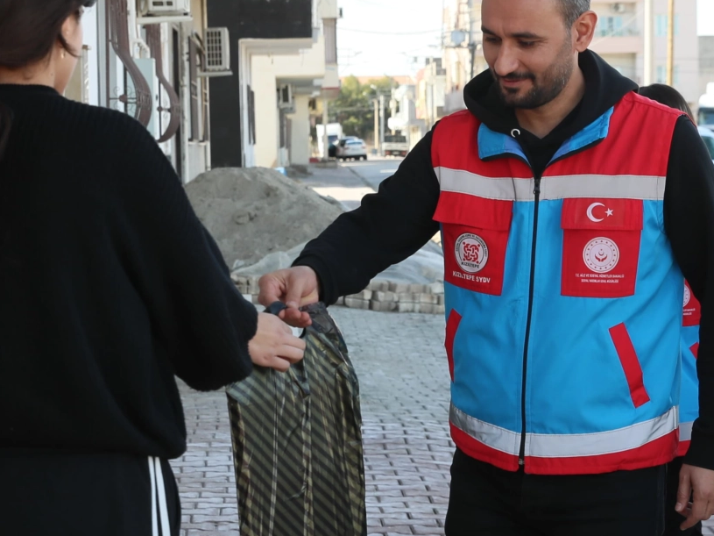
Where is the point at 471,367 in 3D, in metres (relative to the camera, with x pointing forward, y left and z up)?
(3.31, -0.25, -0.22)

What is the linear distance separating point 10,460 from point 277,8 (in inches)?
1046

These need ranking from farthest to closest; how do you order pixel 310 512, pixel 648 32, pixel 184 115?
pixel 648 32 → pixel 184 115 → pixel 310 512

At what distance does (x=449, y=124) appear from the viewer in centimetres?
344

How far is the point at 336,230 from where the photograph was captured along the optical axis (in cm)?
362

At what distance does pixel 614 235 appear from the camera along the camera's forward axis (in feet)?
10.3

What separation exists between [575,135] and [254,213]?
13314mm

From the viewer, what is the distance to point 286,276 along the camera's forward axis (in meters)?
3.34

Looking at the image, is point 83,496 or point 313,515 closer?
point 83,496

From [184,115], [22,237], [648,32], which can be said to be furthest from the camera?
[648,32]

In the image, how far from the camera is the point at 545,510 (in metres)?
3.20

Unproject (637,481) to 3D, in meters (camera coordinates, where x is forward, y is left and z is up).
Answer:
(3.21, -0.60, -0.46)

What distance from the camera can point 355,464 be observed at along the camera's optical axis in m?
3.12

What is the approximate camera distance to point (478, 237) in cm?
328

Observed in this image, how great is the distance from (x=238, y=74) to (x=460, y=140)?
25.7 m

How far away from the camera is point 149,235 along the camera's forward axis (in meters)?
2.19

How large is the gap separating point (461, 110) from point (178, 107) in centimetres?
848

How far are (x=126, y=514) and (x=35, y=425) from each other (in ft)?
0.65

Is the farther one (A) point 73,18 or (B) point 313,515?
(B) point 313,515

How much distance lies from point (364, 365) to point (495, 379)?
327 inches

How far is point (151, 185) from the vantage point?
7.18ft

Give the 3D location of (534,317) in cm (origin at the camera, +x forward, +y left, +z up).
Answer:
(318, -38, -10)

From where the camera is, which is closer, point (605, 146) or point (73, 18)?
point (73, 18)
